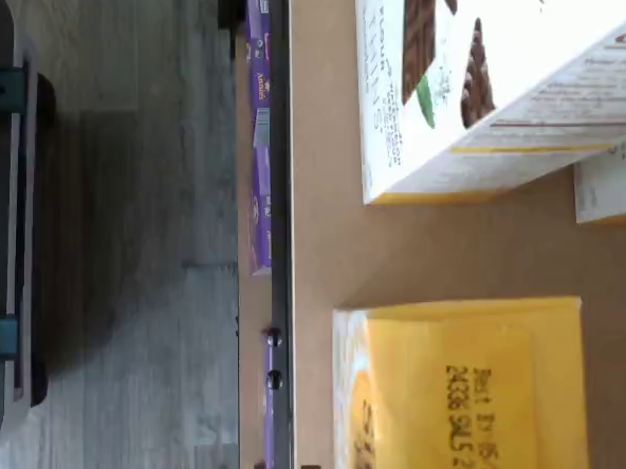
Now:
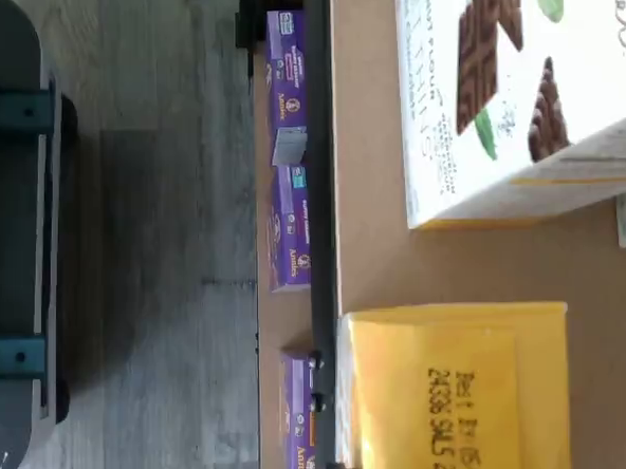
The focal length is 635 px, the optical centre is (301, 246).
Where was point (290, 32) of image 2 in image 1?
[268, 10]
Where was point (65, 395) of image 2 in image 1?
[42, 377]
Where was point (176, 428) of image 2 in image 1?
[156, 411]
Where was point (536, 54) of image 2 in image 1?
[467, 16]
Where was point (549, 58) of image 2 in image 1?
[478, 19]
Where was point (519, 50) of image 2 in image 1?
[454, 13]
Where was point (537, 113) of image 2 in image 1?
[468, 77]
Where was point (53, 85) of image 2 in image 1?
[28, 63]
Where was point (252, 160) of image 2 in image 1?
[234, 142]
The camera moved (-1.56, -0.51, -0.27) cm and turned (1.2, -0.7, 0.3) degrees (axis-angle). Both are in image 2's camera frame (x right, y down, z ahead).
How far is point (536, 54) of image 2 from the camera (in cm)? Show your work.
Match in image 1: (467, 16)
Lens distortion: small
Corrected for the turn = (467, 16) rotated by (-1.2, 0.7, -0.3) degrees = (473, 29)
Disparity in x = 473 - 536 = -63 px
Pixels from centre = 473 - 301 = 172 px
Depth = (focal length · move right - pixels from centre · move ahead) / disparity = (635 · (-1.56) - 172 · (-0.27)) / (-63) = (-990.6 - (-46.44)) / (-63) = -944.16 / (-63) = 15.0 cm
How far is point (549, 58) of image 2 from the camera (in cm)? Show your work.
Match in image 1: (478, 19)
Lens distortion: small
Corrected for the turn = (478, 19) rotated by (-1.2, 0.7, -0.3) degrees = (484, 32)
Disparity in x = 484 - 549 = -65 px
Pixels from centre = 484 - 301 = 183 px
Depth = (focal length · move right - pixels from centre · move ahead) / disparity = (635 · (-1.56) - 183 · (-0.27)) / (-65) = (-990.6 - (-49.41)) / (-65) = -941.19 / (-65) = 14.5 cm
